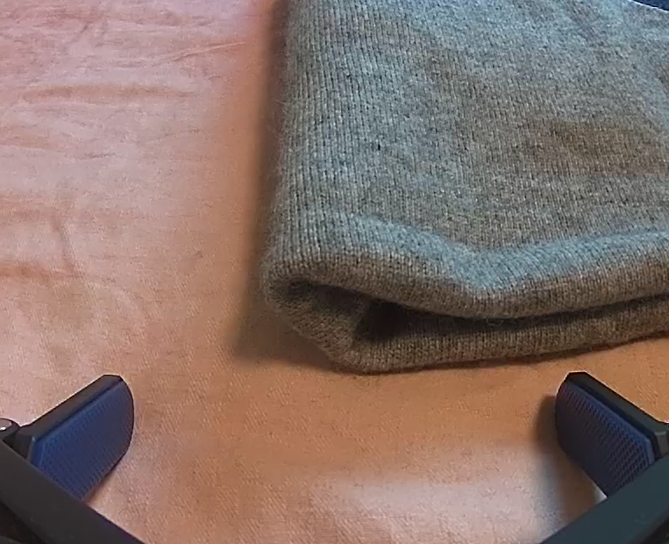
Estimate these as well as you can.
Question: the depth at point <547, 117>?
Answer: 18.3cm.

Question: Which is nearer to the camera, would you say: point <373, 135> or point <269, 526>?
Answer: Point <269, 526>.

Question: Say how far point <594, 425> is from point <269, 526>.
Answer: 6.7cm.

Question: Could you estimate how far point <594, 425> is from the camera?
Answer: 12.0cm.

Question: I'd like to know how much farther point <356, 191> is than point <544, 535> from where the camera is.
Answer: 2.8cm.

